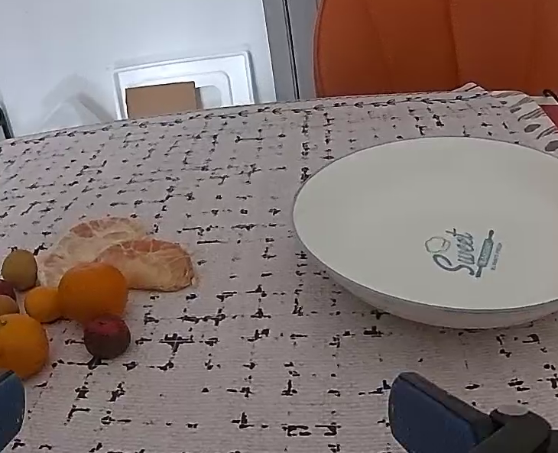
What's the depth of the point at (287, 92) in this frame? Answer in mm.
approx. 1863 millimeters

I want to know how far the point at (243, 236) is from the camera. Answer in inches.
approx. 15.7 inches

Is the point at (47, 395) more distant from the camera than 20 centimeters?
yes

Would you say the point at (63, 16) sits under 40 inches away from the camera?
no

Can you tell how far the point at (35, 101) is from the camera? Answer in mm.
approx. 1935 millimeters

